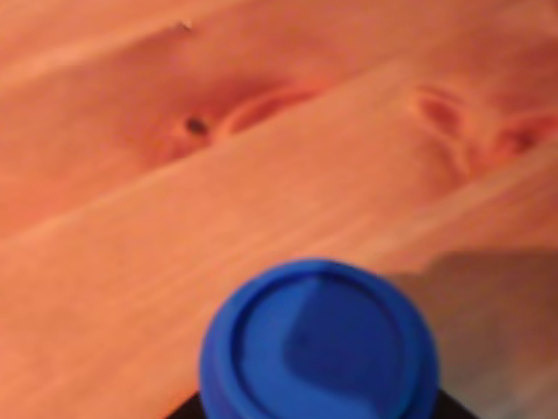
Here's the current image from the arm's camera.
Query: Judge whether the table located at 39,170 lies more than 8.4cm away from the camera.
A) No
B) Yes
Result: B)
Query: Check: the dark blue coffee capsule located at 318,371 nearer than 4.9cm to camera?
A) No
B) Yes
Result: A)
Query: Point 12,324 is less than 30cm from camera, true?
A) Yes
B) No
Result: A)
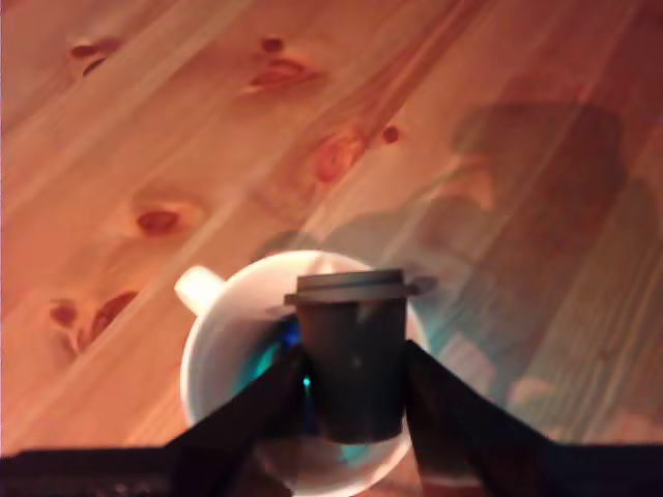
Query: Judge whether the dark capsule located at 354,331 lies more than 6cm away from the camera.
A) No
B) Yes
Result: B)
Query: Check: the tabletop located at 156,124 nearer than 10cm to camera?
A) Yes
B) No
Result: B)
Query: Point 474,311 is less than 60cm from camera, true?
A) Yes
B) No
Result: A)
